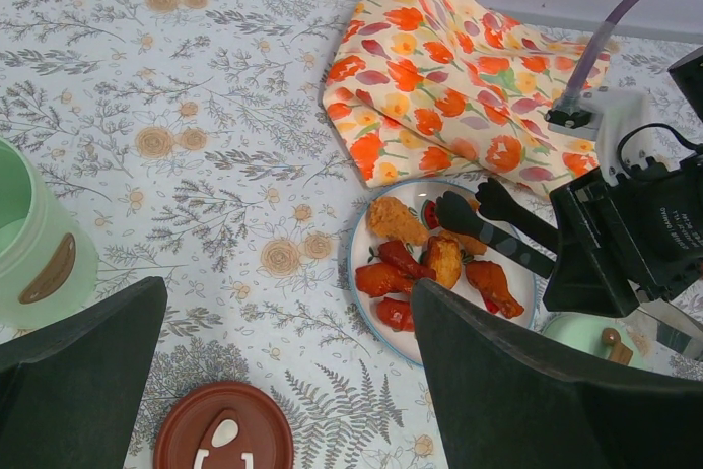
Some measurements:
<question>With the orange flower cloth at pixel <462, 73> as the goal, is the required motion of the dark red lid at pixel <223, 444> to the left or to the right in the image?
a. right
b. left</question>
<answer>a. right</answer>
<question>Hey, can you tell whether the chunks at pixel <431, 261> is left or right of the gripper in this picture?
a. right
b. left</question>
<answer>a. right</answer>
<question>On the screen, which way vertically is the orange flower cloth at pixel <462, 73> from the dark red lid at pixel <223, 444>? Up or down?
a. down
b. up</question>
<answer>b. up</answer>
